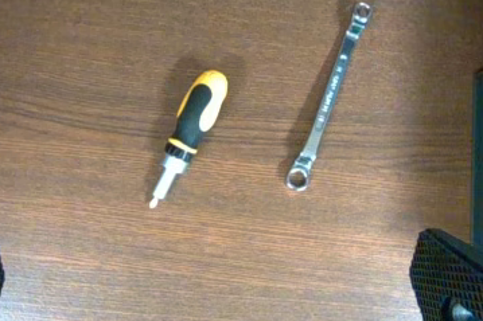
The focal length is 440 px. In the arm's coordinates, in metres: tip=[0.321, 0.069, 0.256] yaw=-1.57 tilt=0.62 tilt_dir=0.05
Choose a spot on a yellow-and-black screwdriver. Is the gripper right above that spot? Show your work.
Yellow-and-black screwdriver: pixel (206, 93)
Going straight down, the gripper lands at: (218, 195)
Offset right in the picture ≈ -0.010 m
Offset up in the picture ≈ 0.079 m
Picture right, in the arm's axes = (cos(yaw), sin(yaw)) = (cos(-1.57), sin(-1.57)) = (0.001, -1.000)
Picture up, in the arm's axes = (-sin(yaw), cos(yaw)) = (1.000, 0.001)
Move = offset right × picture right + offset up × picture up = -0.010 × (0.001, -1.000) + 0.079 × (1.000, 0.001) = (0.079, 0.010) m
New position = tip + move = (0.321, 0.069) + (0.079, 0.010) = (0.400, 0.079) m
Length of the move = √(0.079² + 0.010²) = 0.080 m
Lined up (within 0.02 m)? 0.080 ≥ 0.02, so no
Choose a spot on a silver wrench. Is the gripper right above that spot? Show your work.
Silver wrench: pixel (362, 11)
Going straight down, the gripper lands at: (218, 195)
Offset right in the picture ≈ 0.121 m
Offset up in the picture ≈ 0.155 m
Picture right, in the arm's axes = (cos(yaw), sin(yaw)) = (cos(-1.57), sin(-1.57)) = (0.001, -1.000)
Picture up, in the arm's axes = (-sin(yaw), cos(yaw)) = (1.000, 0.001)
Move = offset right × picture right + offset up × picture up = 0.121 × (0.001, -1.000) + 0.155 × (1.000, 0.001) = (0.155, -0.121) m
New position = tip + move = (0.321, 0.069) + (0.155, -0.121) = (0.476, -0.052) m
Length of the move = √(0.155² + (-0.121)²) = 0.197 m
Lined up (within 0.02 m)? 0.197 ≥ 0.02, so no
